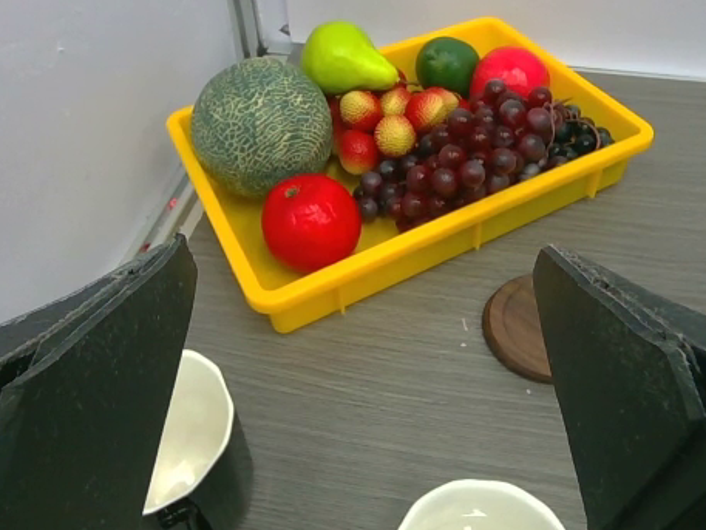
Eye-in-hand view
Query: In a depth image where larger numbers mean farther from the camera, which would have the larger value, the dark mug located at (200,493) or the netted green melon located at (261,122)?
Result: the netted green melon
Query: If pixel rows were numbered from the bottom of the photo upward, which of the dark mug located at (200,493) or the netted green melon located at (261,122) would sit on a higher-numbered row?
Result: the netted green melon
